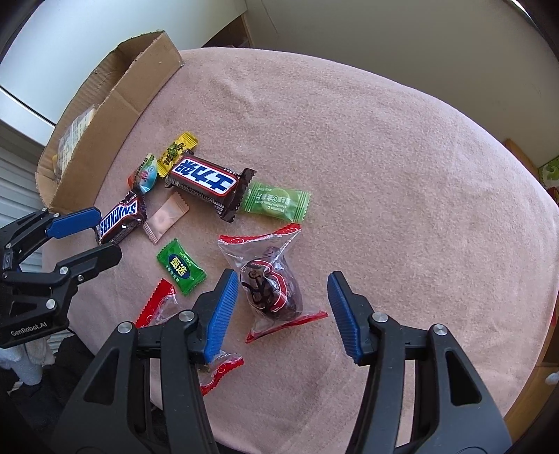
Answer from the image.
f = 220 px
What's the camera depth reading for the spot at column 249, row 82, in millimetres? about 189 millimetres
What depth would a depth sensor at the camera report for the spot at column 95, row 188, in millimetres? about 188 millimetres
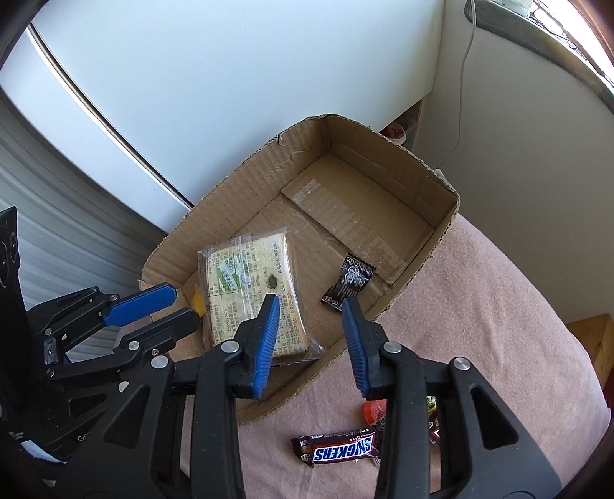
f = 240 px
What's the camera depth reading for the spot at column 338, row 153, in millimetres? about 262 millimetres
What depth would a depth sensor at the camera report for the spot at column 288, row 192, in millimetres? about 257 millimetres
